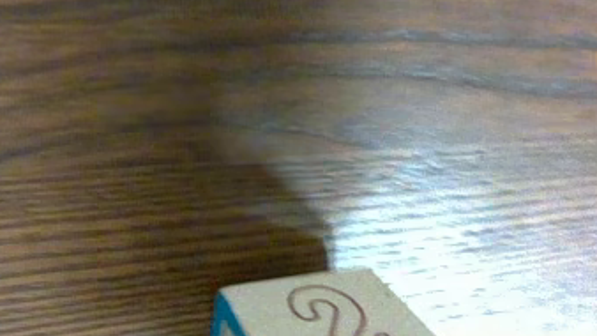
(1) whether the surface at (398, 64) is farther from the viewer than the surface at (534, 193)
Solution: no
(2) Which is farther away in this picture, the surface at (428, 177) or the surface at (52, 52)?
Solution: the surface at (428, 177)
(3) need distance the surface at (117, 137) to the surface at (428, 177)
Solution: 0.063 m
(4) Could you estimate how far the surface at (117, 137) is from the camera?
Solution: 0.089 m
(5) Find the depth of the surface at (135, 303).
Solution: 0.097 m
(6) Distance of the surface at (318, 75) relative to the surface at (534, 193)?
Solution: 0.062 m
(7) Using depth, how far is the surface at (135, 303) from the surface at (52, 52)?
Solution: 0.044 m
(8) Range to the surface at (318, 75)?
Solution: 0.103 m
